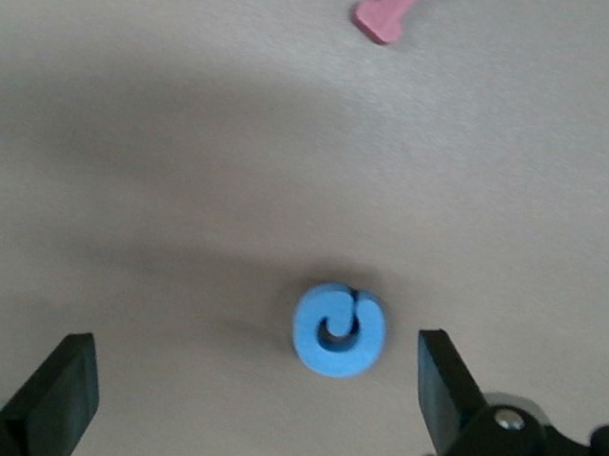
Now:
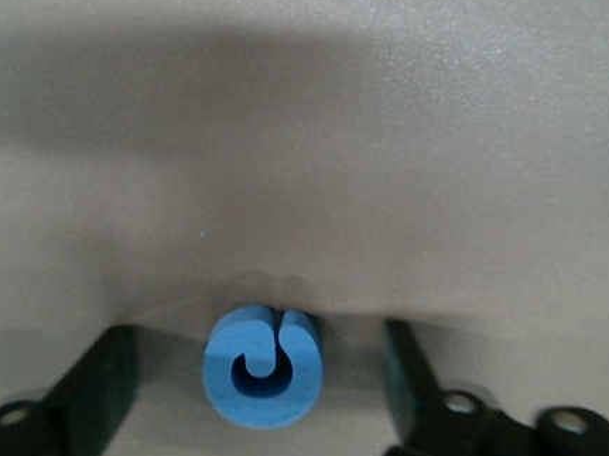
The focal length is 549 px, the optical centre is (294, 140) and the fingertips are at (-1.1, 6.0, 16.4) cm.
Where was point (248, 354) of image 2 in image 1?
[331, 317]
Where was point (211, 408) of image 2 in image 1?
[294, 356]
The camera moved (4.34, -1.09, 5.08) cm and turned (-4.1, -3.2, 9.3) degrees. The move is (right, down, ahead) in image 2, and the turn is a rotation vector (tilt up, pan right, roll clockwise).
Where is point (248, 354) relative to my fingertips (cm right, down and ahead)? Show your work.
Match in image 1: (331, 317)
Lens distortion: small
Without the rotation = (331, 317) rotated by (4.1, 3.2, -9.3) degrees = (385, 265)
Disparity in x = 385 - 248 = 137 px
Pixels from centre = 385 - 294 = 91 px
Depth = (focal length × move right - pixels from centre × move ahead) / disparity = (549 × 4.34 - 91 × 5.08) / 137 = (2382.66 - 462.28) / 137 = 1920.38 / 137 = 14.0 cm
Right of the camera = (x - centre x) × depth / focal length = (248 - 294) × 14.0 / 549 = -1.2 cm
Down from the camera = (y - centre y) × depth / focal length = (354 - 140) × 14.0 / 549 = 5.5 cm
Offset = (right, down, depth) - fingertips = (-1.2, 5.5, 14.0) - (-1.1, 6.0, 16.4) = (-0.1, -0.5, -2.4) cm
Between the fingers? yes
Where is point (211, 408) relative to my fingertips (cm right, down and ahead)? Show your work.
Match in image 1: (294, 356)
Lens distortion: small
Without the rotation = (294, 356) rotated by (4.1, 3.2, -9.3) degrees = (355, 307)
Disparity in x = 355 - 211 = 144 px
Pixels from centre = 355 - 294 = 61 px
Depth = (focal length × move right - pixels from centre × move ahead) / disparity = (549 × 4.34 - 61 × 5.08) / 144 = (2382.66 - 309.88) / 144 = 2072.78 / 144 = 14.4 cm
Right of the camera = (x - centre x) × depth / focal length = (211 - 294) × 14.4 / 549 = -2.2 cm
Down from the camera = (y - centre y) × depth / focal length = (408 - 140) × 14.4 / 549 = 7.0 cm
Offset = (right, down, depth) - fingertips = (-2.2, 7.0, 14.4) - (-1.1, 6.0, 16.4) = (-1.1, 1.0, -2.0) cm
Between the fingers? yes
